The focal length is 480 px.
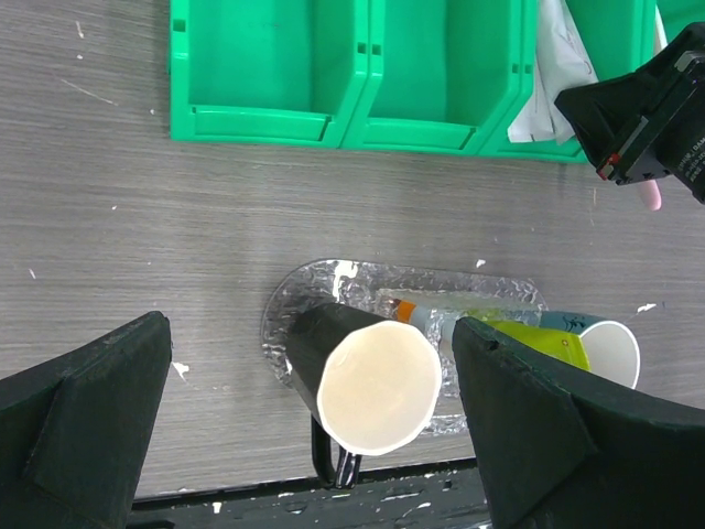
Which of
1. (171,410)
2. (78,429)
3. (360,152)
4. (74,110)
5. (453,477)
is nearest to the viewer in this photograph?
(78,429)

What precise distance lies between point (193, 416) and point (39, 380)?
0.296m

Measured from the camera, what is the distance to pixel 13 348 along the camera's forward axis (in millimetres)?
305

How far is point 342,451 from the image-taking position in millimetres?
296

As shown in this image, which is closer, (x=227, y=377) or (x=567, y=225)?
(x=227, y=377)

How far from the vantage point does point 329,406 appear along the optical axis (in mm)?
278

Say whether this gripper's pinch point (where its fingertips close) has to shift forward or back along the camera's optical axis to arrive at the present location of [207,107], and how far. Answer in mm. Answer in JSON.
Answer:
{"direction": "forward", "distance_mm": 152}

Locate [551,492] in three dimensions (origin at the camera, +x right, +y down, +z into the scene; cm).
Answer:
(3.7, 4.2, 9.1)

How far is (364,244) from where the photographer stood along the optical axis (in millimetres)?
404

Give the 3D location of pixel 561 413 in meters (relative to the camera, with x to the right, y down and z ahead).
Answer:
(0.037, 0.026, 0.087)

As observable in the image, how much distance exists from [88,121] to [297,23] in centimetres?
17.1

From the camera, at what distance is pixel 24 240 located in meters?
0.302

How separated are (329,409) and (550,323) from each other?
205 millimetres

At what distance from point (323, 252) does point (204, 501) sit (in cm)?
22.1

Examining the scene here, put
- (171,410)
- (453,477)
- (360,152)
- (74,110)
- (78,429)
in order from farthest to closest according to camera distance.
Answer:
(453,477)
(360,152)
(171,410)
(74,110)
(78,429)

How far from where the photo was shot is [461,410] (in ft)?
1.203

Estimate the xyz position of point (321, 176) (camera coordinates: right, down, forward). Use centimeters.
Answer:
(-2.6, -7.0, 38.3)

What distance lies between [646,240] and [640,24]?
0.237 meters

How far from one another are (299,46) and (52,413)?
0.344 metres

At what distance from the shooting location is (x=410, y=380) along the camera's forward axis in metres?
0.304

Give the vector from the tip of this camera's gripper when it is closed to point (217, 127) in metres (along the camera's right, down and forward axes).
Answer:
(-0.077, -0.110, 0.163)

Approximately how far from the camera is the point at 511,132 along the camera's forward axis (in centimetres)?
38.9

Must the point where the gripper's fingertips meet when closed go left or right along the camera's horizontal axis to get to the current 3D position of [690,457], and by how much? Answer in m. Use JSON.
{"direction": "right", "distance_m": 0.053}

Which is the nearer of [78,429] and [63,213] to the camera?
[78,429]

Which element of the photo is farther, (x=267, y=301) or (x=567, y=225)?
(x=567, y=225)

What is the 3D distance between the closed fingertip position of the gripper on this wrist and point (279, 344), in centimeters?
24.0

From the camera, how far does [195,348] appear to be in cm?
35.5
